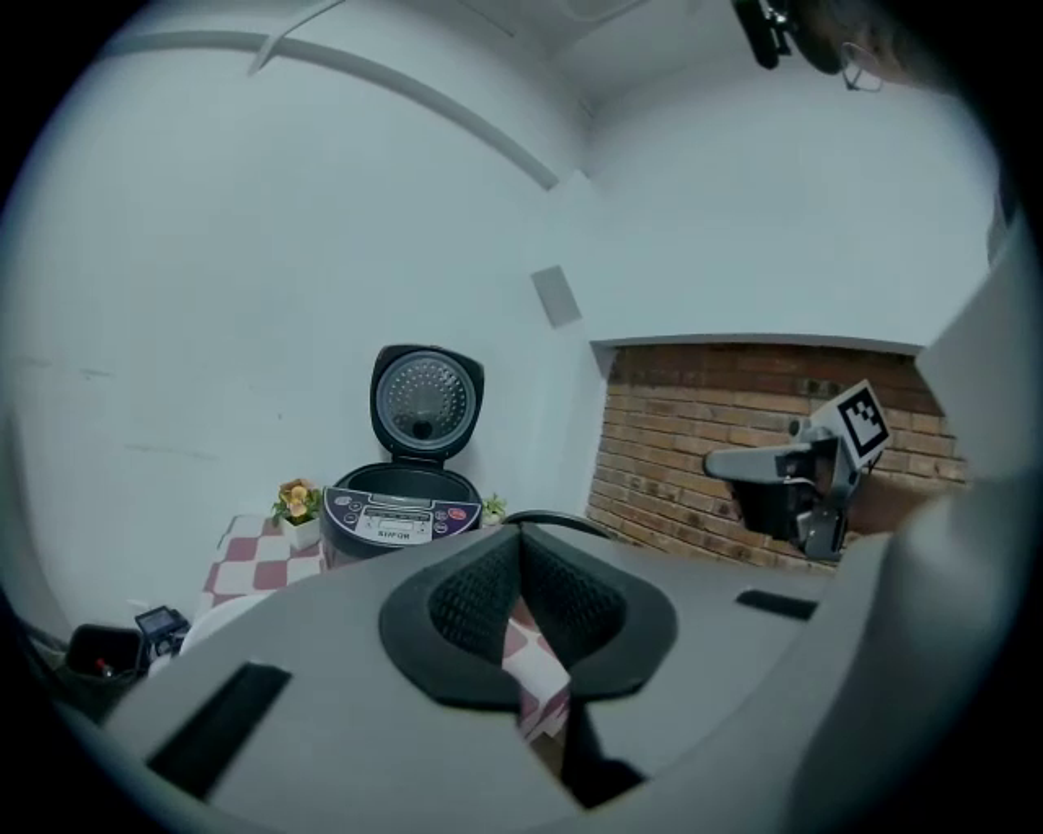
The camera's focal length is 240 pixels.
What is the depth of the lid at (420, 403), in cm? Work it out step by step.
Actual size: about 25.7 cm
Endpoints: (371, 398), (480, 410)
Apparent size = sqrt((480 - 371)^2 + (410 - 398)^2) = 110 px
Depth = focal length * actual size / apparent size = 240 * 25.7 / 110 = 56.1 cm
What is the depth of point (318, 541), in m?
0.410
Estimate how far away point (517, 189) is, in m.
0.776
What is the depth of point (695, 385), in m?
0.734
